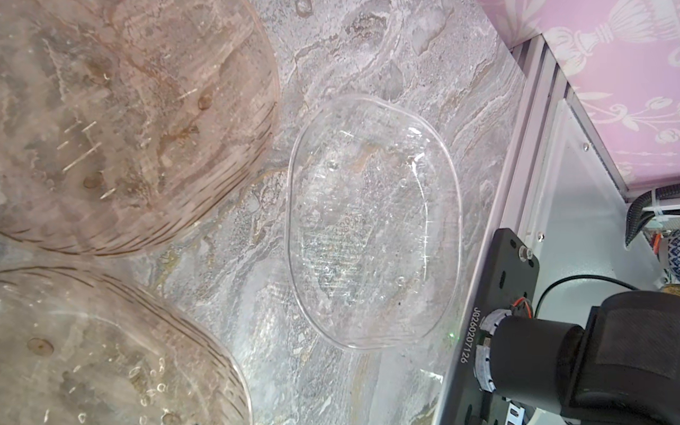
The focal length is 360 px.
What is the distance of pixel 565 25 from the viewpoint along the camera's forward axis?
0.396 meters

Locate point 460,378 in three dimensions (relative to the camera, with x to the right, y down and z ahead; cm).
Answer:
(9.5, 12.3, 27.7)

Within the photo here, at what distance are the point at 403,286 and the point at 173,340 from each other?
15.6 centimetres

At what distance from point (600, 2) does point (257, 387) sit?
0.442 m

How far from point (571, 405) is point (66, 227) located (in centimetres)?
29.0

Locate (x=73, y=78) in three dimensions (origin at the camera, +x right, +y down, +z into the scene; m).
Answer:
(-0.113, -0.053, 0.151)

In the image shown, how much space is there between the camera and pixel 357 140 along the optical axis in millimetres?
242

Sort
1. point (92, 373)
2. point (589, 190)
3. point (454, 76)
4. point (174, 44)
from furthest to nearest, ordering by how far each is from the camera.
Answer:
1. point (589, 190)
2. point (454, 76)
3. point (174, 44)
4. point (92, 373)

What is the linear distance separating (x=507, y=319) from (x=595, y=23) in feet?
0.983

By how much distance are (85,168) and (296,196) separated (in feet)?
0.339

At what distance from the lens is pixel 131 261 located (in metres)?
0.156

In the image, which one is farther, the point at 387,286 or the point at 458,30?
the point at 458,30

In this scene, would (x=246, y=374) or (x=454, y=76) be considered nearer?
(x=246, y=374)

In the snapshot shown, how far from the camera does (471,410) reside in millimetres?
275

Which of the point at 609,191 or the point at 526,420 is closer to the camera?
the point at 526,420

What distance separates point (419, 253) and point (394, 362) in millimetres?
76

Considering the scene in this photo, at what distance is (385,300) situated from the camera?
9.58 inches

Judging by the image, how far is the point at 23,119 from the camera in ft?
0.456

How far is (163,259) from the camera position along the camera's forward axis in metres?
0.163

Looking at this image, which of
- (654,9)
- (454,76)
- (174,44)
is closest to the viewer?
(174,44)

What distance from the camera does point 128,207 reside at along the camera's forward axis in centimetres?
15.7

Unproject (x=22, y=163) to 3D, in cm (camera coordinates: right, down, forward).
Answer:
(-12.6, -1.8, 13.7)

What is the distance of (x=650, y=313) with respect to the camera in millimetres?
210
